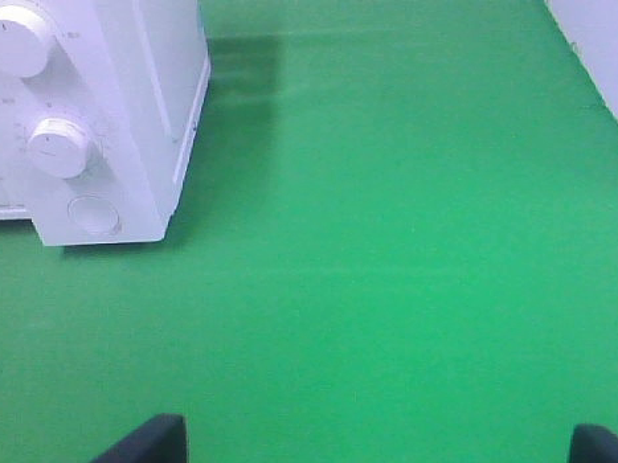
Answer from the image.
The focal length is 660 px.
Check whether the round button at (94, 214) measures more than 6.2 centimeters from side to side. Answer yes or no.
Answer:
No.
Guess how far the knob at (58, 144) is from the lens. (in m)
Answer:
0.438 meters.
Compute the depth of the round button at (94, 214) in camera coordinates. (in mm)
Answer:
498 millimeters.
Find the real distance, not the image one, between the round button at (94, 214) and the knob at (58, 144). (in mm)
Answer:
72 millimeters.
